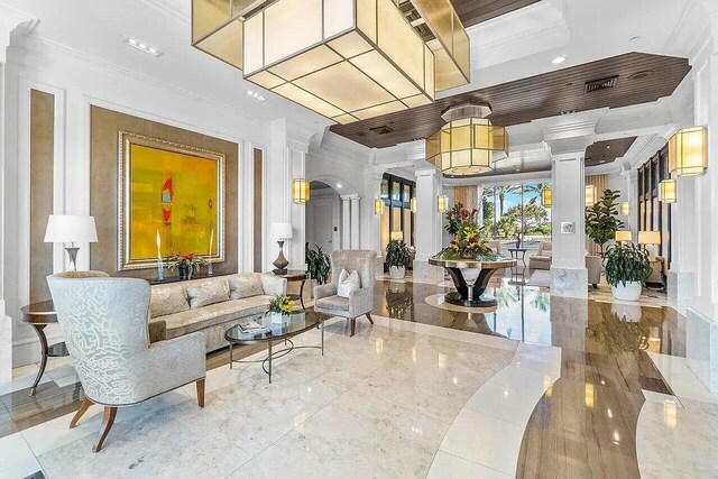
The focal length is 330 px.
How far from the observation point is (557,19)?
10.7 feet

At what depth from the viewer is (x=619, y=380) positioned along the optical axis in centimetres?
291

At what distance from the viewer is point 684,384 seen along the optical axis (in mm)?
2850

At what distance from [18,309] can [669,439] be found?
551cm

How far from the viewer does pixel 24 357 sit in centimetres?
325

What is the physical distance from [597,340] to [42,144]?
6588 mm

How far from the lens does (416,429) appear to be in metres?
2.21

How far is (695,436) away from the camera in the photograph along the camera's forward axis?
2.12 metres

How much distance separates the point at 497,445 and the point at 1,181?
14.8 feet

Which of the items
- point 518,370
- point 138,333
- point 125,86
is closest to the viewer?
point 138,333

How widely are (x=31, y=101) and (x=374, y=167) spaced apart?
6925 mm

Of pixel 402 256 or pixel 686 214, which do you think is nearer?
pixel 686 214

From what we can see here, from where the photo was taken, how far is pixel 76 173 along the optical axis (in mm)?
3551

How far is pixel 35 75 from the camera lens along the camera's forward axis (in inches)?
129

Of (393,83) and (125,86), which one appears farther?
(125,86)

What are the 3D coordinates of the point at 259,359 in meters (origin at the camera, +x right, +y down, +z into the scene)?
(-1.04, 1.26, 3.43)

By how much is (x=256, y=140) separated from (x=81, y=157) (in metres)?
2.44

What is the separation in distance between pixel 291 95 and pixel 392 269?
6995 millimetres

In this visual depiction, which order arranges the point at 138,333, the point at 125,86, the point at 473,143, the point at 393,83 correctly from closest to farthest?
1. the point at 138,333
2. the point at 393,83
3. the point at 125,86
4. the point at 473,143

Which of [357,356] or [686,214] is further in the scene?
[686,214]

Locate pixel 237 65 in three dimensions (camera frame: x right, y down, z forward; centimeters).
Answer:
(-100, -143, 267)

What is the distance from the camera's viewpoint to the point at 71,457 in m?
1.94

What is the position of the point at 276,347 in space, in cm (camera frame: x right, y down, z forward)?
(-96, 125, 379)
